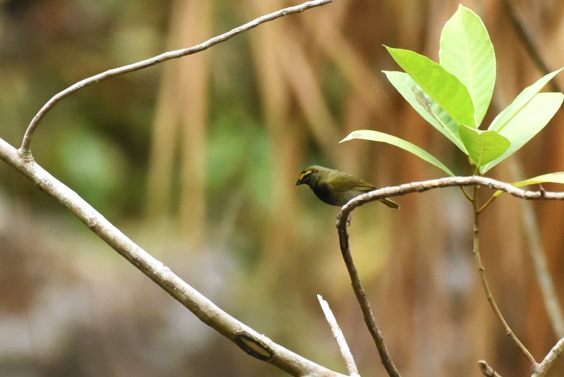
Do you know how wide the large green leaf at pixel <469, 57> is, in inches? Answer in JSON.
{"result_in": 1.8}
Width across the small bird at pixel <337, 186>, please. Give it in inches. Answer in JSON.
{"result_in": 1.5}
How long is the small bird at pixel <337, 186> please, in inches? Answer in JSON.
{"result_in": 4.6}
